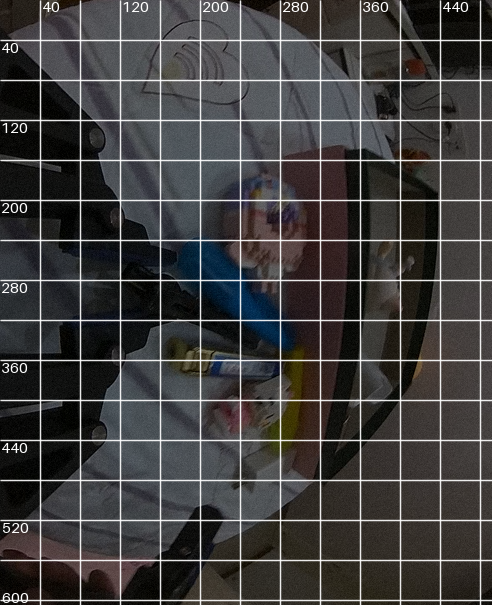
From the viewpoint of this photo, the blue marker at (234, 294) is 13.0 cm away.
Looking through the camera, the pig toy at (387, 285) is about 18.2 cm away.
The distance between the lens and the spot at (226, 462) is 18.9 cm.
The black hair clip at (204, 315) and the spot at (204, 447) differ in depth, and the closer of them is the black hair clip at (204, 315).
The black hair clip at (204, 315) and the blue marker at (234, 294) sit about 1.8 cm from each other.
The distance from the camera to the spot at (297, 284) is 17.6 cm.
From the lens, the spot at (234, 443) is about 18.9 cm away.
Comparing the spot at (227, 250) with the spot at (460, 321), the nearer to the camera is the spot at (227, 250).
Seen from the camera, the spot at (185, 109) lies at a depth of 10.2 cm.
